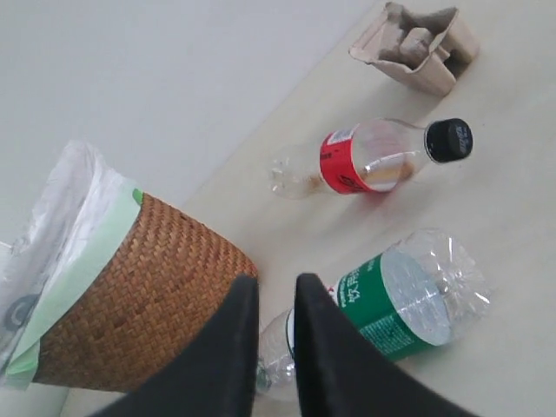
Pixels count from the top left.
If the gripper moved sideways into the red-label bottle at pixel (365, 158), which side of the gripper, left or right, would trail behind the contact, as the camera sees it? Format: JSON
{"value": "left"}

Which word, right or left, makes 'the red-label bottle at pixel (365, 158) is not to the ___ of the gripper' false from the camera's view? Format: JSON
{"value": "right"}

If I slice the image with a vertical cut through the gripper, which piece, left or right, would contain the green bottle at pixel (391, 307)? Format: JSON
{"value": "right"}

